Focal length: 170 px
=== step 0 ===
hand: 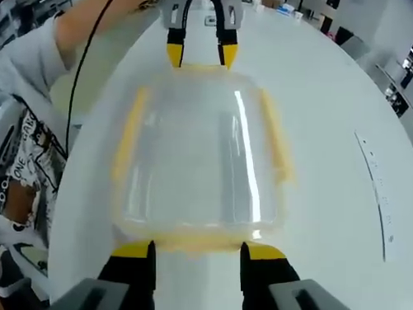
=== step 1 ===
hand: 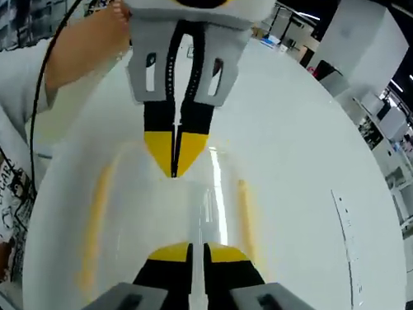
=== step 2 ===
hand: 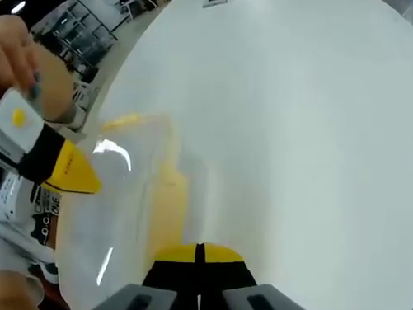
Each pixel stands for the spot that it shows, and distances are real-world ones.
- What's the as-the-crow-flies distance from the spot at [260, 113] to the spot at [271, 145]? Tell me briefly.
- The distance is about 40mm.
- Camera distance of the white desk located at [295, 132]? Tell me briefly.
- Around 160mm.
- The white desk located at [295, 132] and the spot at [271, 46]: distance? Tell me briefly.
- Roughly 161mm.
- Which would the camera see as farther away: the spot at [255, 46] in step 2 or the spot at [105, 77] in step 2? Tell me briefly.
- The more distant is the spot at [105, 77] in step 2.
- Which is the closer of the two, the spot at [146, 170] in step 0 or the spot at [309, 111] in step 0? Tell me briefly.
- Closer: the spot at [146, 170] in step 0
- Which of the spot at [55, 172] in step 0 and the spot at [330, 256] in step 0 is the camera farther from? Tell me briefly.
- The farther one is the spot at [55, 172] in step 0.
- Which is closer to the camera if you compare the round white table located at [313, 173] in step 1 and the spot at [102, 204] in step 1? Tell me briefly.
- The spot at [102, 204] in step 1.
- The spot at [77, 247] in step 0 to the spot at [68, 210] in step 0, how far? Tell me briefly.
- That's roughly 52mm.
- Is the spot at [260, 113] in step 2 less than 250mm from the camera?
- Yes.
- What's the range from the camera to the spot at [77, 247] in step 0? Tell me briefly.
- Its depth is about 148mm.
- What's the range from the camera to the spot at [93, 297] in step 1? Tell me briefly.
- Roughly 113mm.
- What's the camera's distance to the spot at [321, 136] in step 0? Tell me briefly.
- Depth: 267mm.
